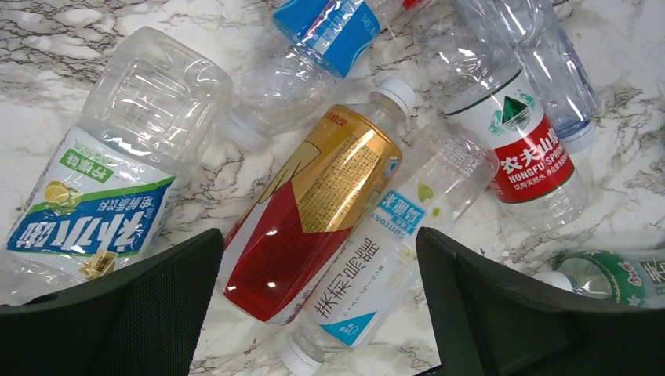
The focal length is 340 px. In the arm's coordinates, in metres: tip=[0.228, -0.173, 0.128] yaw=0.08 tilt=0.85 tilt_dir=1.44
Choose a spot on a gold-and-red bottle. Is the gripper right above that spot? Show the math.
Gold-and-red bottle: at (313, 211)
Going straight down, the gripper lands at: (300, 218)
Offset right in the picture: about 0.008 m
Offset up in the picture: about 0.004 m
Picture right, in the arm's axes = (cos(yaw), sin(yaw)) = (cos(0.08), sin(0.08)) = (0.997, 0.080)
Picture up, in the arm's axes = (-sin(yaw), cos(yaw)) = (-0.080, 0.997)
Move = offset right * picture right + offset up * picture up = 0.008 * (0.997, 0.080) + 0.004 * (-0.080, 0.997) = (0.008, 0.005) m
Target = tip + move = (0.228, -0.173) + (0.008, 0.005) = (0.236, -0.168) m
Distance to move = sqrt(0.008^2 + 0.005^2) = 0.009 m
Lined up (within 0.02 m)? 0.009 < 0.02, so yes
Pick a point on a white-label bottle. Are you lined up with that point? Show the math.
White-label bottle: at (376, 258)
Going straight down, the gripper lands at: (300, 218)
Offset right in the picture: about 0.052 m
Offset up in the picture: about -0.029 m
Picture right, in the arm's axes = (cos(yaw), sin(yaw)) = (cos(0.08), sin(0.08)) = (0.997, 0.080)
Picture up, in the arm's axes = (-sin(yaw), cos(yaw)) = (-0.080, 0.997)
Move = offset right * picture right + offset up * picture up = 0.052 * (0.997, 0.080) + (-0.029) * (-0.080, 0.997) = (0.054, -0.025) m
Target = tip + move = (0.228, -0.173) + (0.054, -0.025) = (0.282, -0.198) m
Distance to move = sqrt(0.054^2 + (-0.025)^2) = 0.060 m
Lined up (within 0.02 m)? 0.060 >= 0.02, so no
